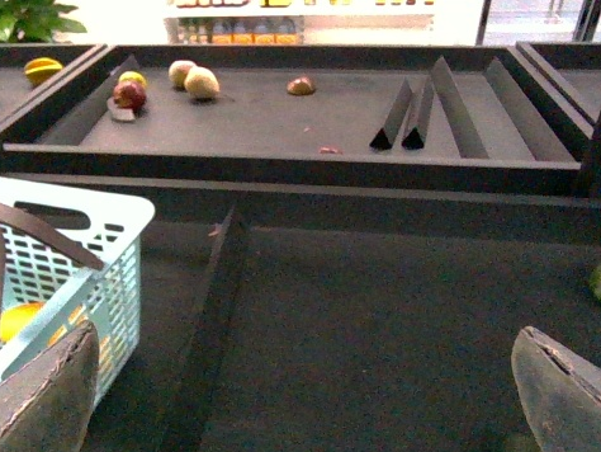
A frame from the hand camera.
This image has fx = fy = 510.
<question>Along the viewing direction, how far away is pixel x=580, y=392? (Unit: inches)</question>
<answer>3.3 in</answer>
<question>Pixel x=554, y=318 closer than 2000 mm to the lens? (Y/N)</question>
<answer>Y</answer>
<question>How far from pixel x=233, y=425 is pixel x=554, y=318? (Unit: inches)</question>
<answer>17.3 in</answer>
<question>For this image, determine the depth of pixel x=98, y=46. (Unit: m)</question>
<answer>1.389 m</answer>
